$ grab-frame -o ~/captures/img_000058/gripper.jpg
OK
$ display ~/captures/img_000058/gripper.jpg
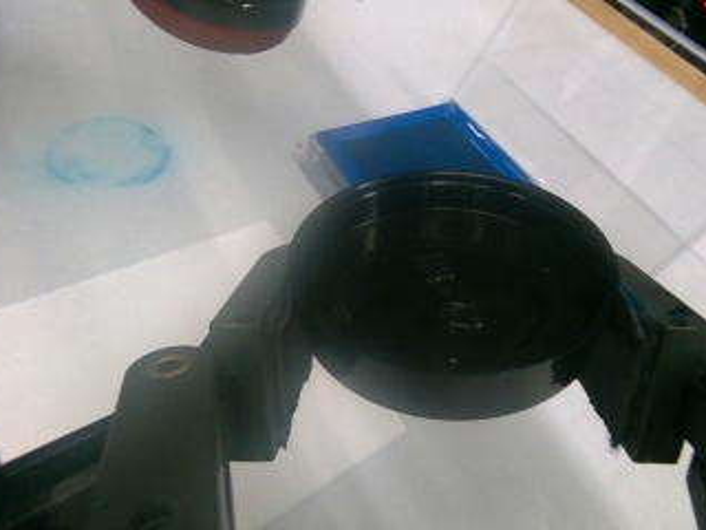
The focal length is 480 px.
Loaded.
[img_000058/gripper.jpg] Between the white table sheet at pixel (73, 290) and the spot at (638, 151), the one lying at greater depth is the spot at (638, 151).
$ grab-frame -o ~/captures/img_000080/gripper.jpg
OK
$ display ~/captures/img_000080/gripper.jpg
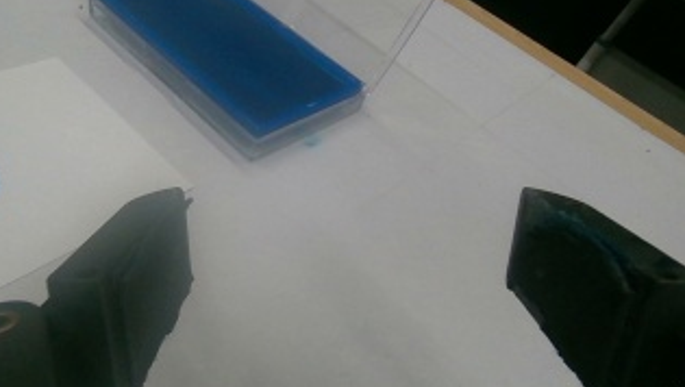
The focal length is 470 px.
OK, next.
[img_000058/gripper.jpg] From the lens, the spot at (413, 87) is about twenty-nine centimetres away.
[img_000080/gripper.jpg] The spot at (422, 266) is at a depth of twenty-one centimetres.
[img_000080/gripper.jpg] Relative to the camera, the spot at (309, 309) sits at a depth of seventeen centimetres.
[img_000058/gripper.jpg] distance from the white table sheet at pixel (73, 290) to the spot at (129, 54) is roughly fifteen centimetres
